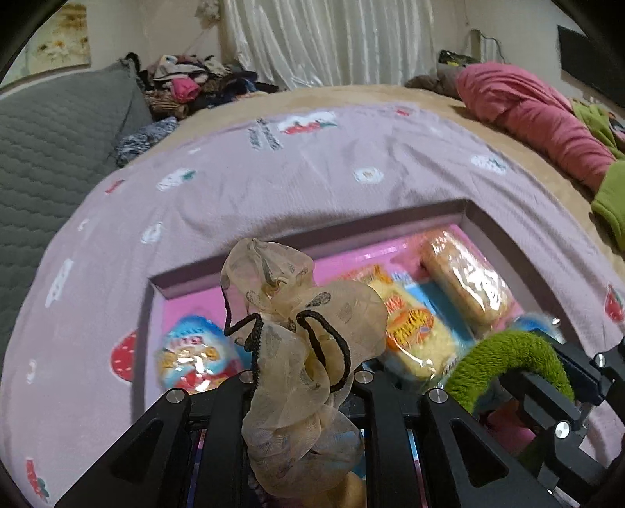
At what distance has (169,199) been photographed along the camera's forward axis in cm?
29.6

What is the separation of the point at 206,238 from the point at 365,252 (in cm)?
15.2

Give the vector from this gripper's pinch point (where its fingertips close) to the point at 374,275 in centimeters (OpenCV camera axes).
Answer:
(4.2, -3.0, 1.9)

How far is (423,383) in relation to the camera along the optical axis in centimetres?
10.7

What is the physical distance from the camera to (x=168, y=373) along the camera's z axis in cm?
10.0

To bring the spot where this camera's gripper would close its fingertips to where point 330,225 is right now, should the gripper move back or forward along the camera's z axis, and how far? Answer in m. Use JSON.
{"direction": "forward", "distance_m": 0.056}

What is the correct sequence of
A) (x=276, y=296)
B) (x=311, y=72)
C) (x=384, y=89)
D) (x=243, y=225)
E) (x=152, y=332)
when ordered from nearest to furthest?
1. (x=276, y=296)
2. (x=152, y=332)
3. (x=243, y=225)
4. (x=384, y=89)
5. (x=311, y=72)

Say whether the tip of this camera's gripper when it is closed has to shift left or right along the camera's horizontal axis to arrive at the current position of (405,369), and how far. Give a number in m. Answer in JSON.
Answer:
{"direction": "right", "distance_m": 0.051}

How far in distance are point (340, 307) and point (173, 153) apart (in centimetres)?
58.1

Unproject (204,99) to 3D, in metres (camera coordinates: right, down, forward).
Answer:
(-0.628, -1.014, 1.097)

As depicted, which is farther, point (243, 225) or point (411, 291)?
point (243, 225)

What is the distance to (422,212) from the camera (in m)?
0.192

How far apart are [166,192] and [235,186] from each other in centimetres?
12.9

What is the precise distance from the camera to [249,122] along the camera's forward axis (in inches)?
20.28

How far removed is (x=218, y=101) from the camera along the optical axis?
3.765ft

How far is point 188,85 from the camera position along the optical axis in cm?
97.6

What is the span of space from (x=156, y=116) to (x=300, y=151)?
1.304 m

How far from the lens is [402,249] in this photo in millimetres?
193

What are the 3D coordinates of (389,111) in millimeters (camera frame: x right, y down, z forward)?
(201, -388, 486)

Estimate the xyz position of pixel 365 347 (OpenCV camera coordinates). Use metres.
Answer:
(0.020, 0.028, 0.082)

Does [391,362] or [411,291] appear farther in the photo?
[411,291]

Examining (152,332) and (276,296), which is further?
(152,332)

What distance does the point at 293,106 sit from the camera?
679 mm

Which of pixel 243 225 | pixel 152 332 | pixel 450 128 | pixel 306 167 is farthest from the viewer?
pixel 450 128

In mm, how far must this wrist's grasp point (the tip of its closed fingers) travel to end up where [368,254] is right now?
92

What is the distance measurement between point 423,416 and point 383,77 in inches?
109.40

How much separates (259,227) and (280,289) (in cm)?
14.1
